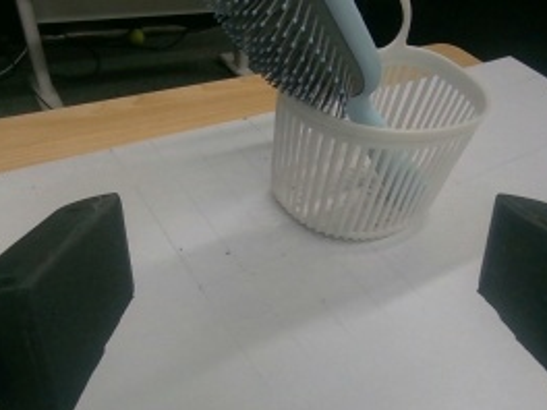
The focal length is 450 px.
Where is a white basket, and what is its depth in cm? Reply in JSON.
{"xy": [347, 189], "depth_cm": 27.6}
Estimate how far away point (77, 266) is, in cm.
7.8
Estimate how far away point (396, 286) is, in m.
0.29
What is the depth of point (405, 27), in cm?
30.5
